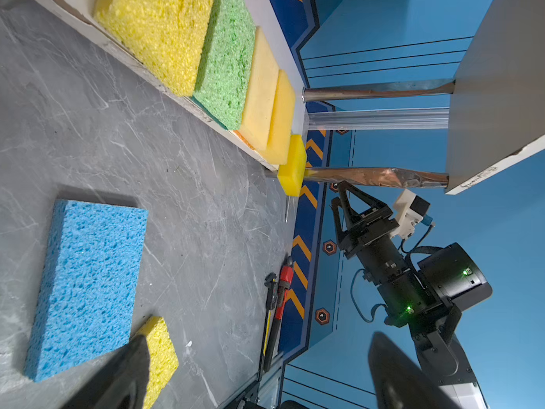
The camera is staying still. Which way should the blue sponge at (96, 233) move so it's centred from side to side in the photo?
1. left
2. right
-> 2
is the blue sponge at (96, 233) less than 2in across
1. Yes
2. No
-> 2
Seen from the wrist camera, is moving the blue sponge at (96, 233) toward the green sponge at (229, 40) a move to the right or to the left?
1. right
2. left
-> 1
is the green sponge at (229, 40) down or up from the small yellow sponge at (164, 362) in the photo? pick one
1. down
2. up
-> 2
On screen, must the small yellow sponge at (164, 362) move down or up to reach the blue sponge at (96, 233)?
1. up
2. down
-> 1
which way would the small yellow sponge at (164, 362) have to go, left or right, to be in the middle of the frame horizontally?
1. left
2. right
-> 2
